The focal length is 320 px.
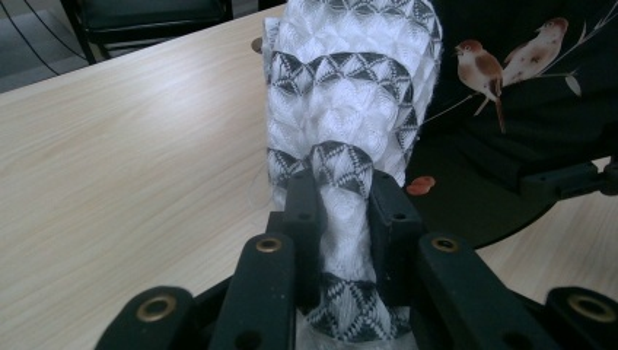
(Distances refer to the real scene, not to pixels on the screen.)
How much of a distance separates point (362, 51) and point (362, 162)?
3.5cm

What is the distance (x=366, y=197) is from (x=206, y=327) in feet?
0.166

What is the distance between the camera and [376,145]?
0.298ft

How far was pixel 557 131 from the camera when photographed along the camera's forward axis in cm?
18.8

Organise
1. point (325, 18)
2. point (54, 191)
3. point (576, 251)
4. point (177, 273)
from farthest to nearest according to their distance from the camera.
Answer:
point (576, 251)
point (54, 191)
point (177, 273)
point (325, 18)

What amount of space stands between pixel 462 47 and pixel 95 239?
287mm

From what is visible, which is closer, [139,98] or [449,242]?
[449,242]

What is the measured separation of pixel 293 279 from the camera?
0.060 meters

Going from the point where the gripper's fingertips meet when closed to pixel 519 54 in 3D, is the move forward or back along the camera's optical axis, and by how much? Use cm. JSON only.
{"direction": "forward", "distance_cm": 5.0}

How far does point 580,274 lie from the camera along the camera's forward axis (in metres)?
0.275

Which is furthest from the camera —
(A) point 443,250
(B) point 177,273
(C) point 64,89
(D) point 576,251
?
(C) point 64,89

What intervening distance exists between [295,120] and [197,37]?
0.401 m

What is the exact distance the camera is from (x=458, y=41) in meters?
0.162

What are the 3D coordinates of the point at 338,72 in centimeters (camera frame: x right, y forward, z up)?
(0.9, 9.5, 3.1)

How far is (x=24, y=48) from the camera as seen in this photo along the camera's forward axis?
4.239 ft

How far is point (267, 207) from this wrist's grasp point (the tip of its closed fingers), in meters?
0.176

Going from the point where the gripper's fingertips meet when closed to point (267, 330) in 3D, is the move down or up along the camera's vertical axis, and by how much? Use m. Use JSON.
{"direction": "down", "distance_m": 0.016}

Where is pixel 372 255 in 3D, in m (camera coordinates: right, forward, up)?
(0.017, 0.086, -0.022)

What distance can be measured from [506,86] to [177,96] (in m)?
0.316

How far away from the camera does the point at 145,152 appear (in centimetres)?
30.3

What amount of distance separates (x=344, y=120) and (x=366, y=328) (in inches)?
2.21

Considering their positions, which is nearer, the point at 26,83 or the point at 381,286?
the point at 381,286

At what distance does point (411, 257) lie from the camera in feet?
0.245

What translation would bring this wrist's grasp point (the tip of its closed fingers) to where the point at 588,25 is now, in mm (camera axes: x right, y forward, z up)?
(125, 38, 80)

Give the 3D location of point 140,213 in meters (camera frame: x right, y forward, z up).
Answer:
(-0.142, 0.265, -0.032)

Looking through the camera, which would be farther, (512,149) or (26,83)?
(26,83)

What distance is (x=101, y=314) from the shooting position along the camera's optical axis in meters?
0.216
